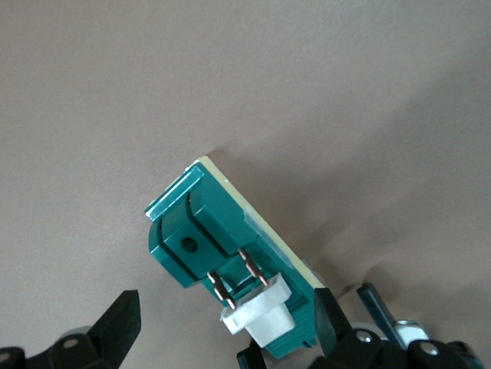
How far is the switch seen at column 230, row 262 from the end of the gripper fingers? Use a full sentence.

Measured from the fingertips, the switch seen at column 230, row 262 is 2.1cm away.

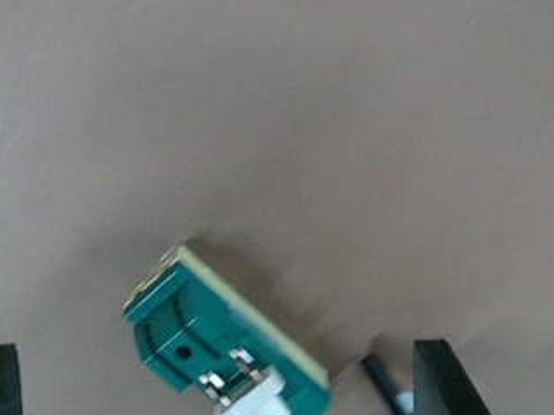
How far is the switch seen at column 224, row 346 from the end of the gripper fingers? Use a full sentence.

Measured from the fingertips, the switch seen at column 224, row 346 is 18.3cm away.

